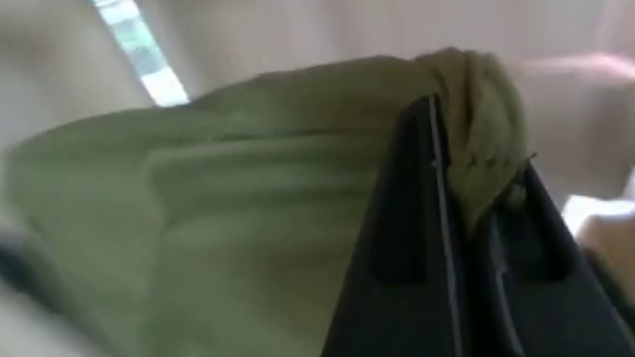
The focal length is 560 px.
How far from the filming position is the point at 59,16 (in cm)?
62.3

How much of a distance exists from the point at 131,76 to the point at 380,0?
1.040ft

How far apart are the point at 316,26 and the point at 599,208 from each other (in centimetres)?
85.3

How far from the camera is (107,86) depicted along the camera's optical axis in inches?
27.32

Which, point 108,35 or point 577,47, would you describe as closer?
point 108,35

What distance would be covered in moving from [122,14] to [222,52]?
12.4cm

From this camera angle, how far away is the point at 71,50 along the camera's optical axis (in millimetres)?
658

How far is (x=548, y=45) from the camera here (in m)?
0.82

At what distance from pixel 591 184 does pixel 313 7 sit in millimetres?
774

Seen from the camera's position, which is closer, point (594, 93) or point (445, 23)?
point (445, 23)

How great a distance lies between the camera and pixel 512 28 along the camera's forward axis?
31.22 inches

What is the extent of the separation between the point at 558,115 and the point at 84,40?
746 millimetres

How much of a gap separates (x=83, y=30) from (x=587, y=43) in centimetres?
71.2

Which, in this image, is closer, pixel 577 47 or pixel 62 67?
pixel 62 67

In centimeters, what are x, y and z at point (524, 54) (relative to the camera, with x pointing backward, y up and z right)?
(-82.9, 19.5, 31.9)

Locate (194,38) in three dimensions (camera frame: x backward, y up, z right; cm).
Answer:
(-68.3, 16.8, -14.5)

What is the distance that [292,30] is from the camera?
0.70 metres

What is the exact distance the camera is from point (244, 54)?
0.72 m

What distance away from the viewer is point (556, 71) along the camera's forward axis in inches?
34.07

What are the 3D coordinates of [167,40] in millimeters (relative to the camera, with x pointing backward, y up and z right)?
(-666, 161, -172)

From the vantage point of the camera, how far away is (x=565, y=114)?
3.113 feet
